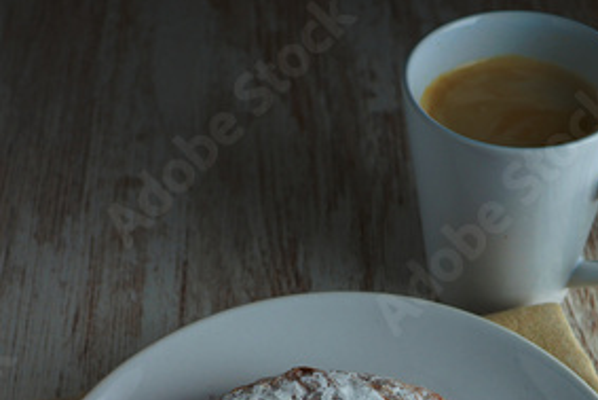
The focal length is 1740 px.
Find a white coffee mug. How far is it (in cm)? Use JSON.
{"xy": [527, 189], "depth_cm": 63.0}
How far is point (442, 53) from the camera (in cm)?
66.5
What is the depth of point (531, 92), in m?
0.669
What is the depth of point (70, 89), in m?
0.793
